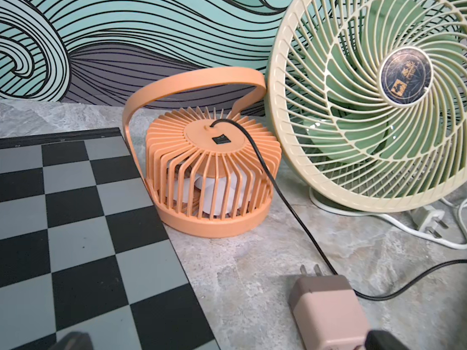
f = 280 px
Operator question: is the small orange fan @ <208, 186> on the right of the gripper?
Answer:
No
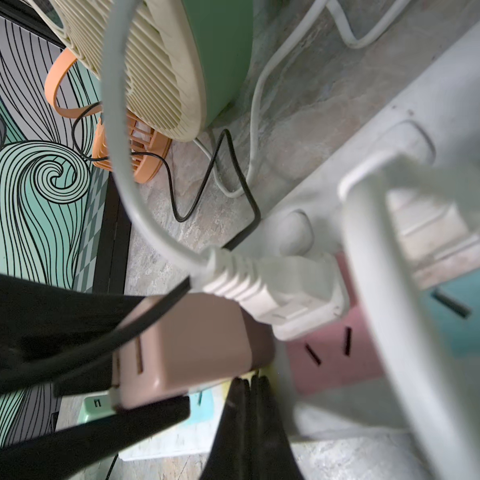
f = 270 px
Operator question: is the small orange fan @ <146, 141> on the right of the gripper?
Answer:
No
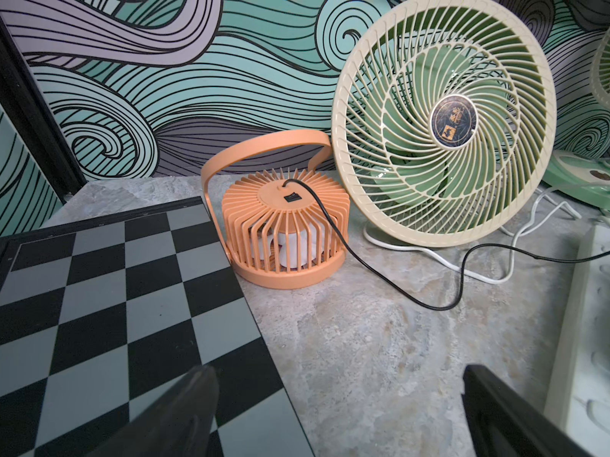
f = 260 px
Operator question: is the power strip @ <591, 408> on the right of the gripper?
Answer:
Yes
